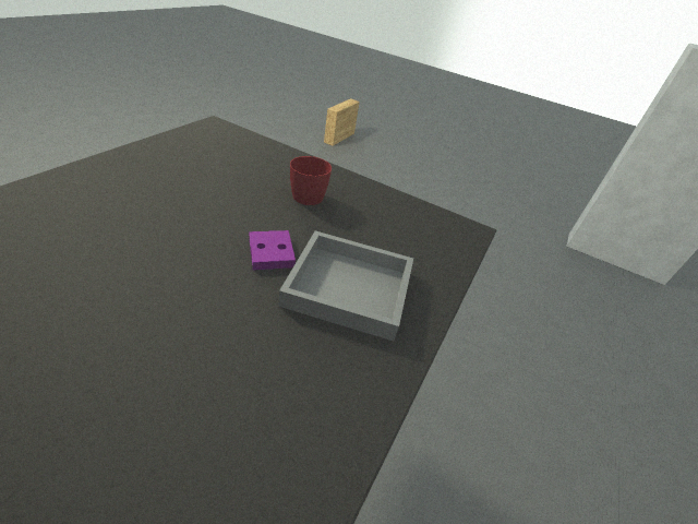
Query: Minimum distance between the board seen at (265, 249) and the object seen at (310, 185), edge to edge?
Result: 89 millimetres
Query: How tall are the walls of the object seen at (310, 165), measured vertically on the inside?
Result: 53 millimetres
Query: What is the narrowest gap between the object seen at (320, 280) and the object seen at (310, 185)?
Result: 98 millimetres
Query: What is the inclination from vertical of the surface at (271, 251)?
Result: 89°
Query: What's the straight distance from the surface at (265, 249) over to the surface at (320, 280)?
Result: 84 millimetres
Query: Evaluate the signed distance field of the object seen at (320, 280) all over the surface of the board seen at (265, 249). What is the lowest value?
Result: 7 millimetres
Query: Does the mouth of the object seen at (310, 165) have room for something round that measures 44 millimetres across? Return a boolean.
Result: true
